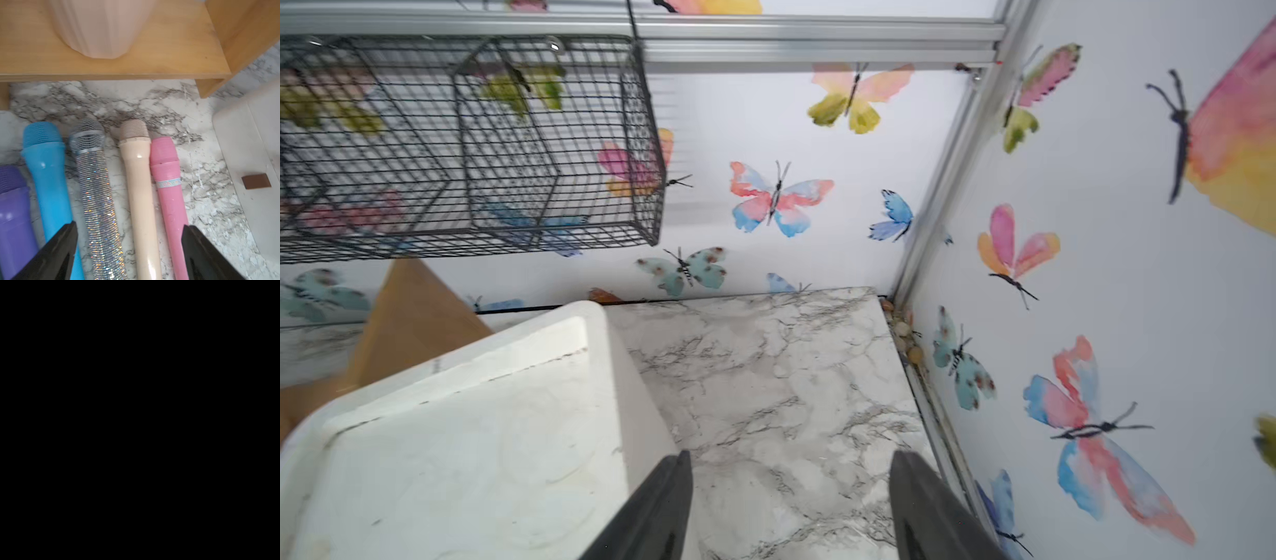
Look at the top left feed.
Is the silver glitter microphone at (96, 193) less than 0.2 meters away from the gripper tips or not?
yes

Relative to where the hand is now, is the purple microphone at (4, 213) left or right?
left

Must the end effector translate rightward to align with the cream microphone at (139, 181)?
yes

